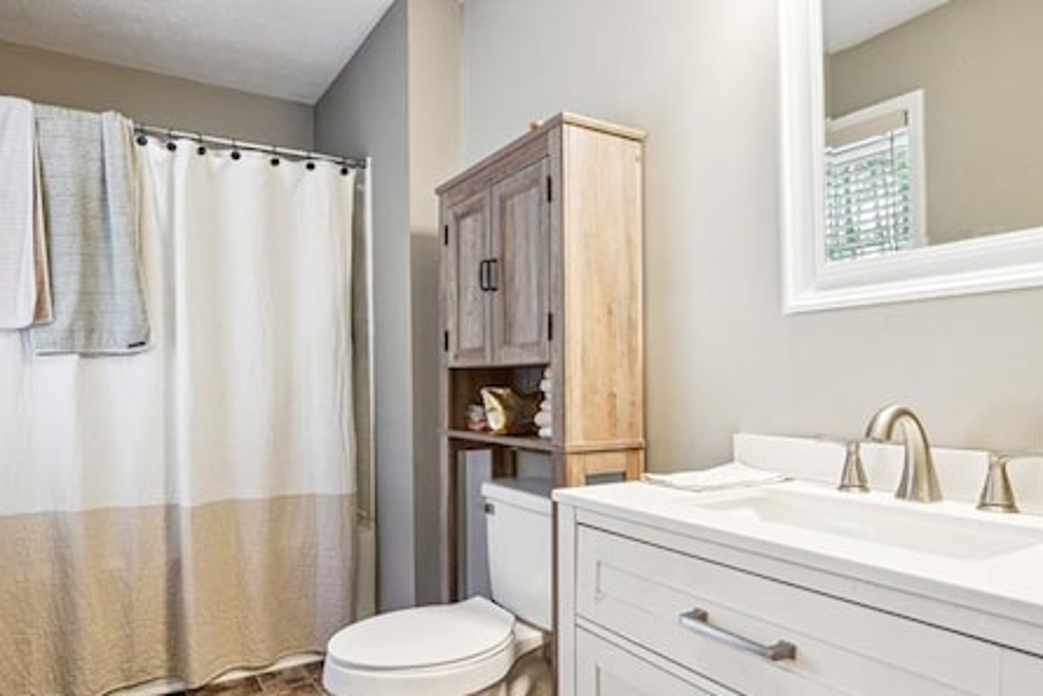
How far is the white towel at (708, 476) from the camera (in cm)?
133.6
